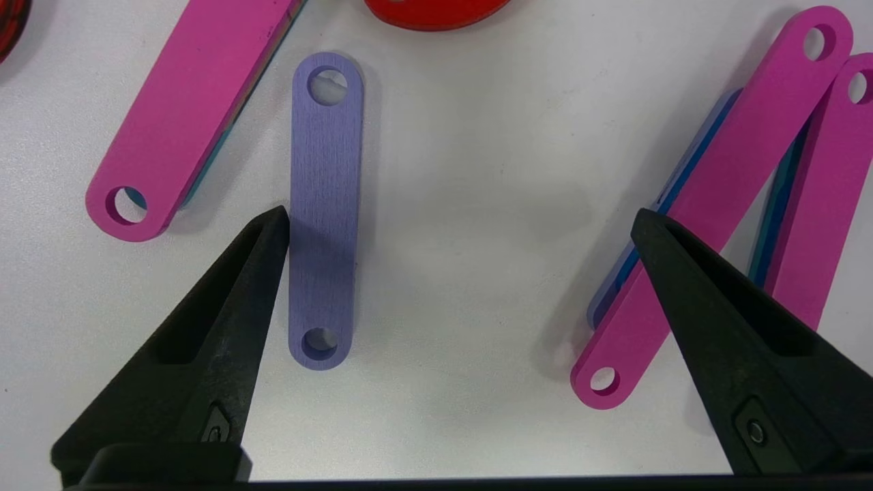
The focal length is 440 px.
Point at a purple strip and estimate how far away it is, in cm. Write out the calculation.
Location: (325, 212)
Endpoints: (322, 370), (328, 53)
Span in pixels = sqrt((328 - 322)**2 + (370 - 53)**2) = 317 px
Real span ~ 8.8 cm
Distance from the camera = focal length * real span / span in pixels = 440 * 8.8 / 317 = 12.2 cm
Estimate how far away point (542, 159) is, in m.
0.132
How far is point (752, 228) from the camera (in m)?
0.144
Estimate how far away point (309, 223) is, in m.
0.120
